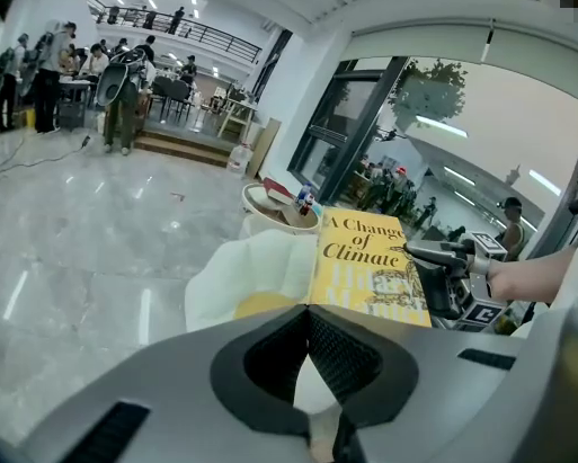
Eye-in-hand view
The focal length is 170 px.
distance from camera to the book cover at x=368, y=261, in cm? 22.3 cm.
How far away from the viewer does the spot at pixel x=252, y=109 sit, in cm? 223.2 cm.
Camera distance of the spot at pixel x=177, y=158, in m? 1.877 m.
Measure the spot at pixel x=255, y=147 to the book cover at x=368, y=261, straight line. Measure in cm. 267.1 cm.
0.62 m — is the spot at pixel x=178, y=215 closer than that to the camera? No.
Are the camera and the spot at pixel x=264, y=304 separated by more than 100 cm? No.
